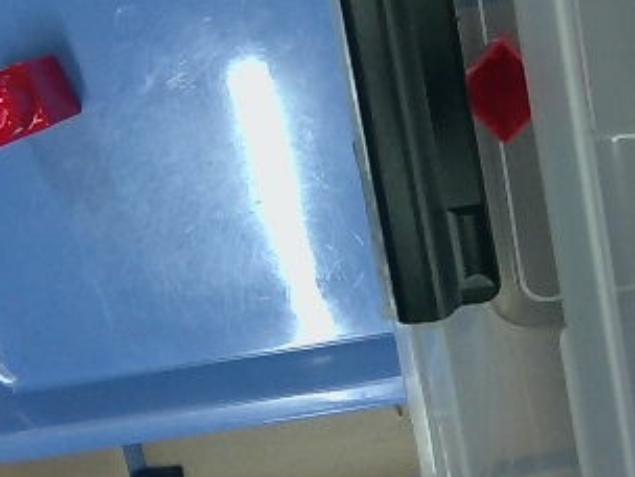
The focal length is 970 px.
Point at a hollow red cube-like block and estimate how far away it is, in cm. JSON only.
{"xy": [28, 97], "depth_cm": 42.3}
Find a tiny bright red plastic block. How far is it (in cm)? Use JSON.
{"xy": [496, 78], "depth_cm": 39.3}
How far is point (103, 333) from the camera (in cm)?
47.9
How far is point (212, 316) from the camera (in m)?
0.48
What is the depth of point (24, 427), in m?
0.46
